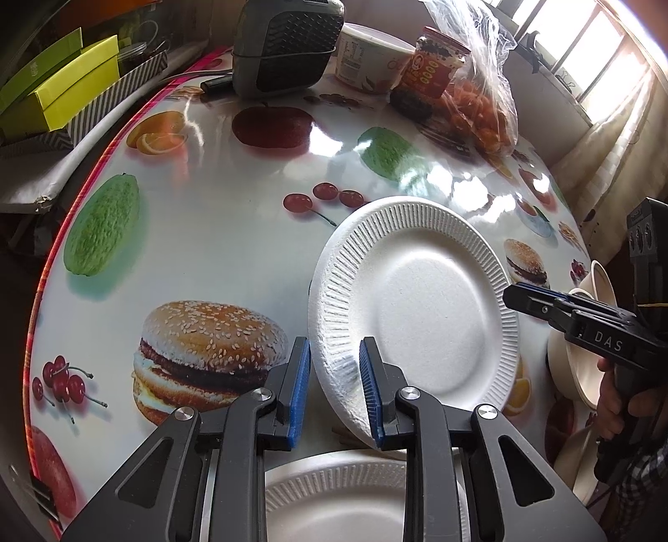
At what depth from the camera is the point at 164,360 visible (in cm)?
11.7

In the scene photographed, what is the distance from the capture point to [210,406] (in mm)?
115

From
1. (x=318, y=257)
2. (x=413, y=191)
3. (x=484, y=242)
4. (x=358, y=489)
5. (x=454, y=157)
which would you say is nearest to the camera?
(x=358, y=489)

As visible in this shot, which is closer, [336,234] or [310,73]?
[336,234]

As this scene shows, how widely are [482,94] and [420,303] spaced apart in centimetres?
34.4

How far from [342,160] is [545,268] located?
0.905 ft

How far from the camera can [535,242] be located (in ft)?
0.833

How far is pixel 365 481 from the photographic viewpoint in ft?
0.352

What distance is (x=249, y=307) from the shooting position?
0.464ft

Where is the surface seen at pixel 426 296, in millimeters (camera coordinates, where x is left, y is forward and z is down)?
(-64, 167, 11)

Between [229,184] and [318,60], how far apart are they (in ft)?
0.599

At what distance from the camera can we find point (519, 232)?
0.248 metres

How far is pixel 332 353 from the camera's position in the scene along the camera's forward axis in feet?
0.399

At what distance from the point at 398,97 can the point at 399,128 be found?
63mm

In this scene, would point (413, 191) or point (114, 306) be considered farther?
point (413, 191)

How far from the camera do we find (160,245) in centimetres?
13.9

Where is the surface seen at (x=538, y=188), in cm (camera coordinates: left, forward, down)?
(-37.3, 33.2, -16.7)

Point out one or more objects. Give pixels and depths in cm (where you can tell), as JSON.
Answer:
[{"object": "small fan", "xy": [288, 42]}, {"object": "plate", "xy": [417, 300], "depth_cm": 16.3}, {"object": "table", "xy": [234, 216], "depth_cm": 16.1}]
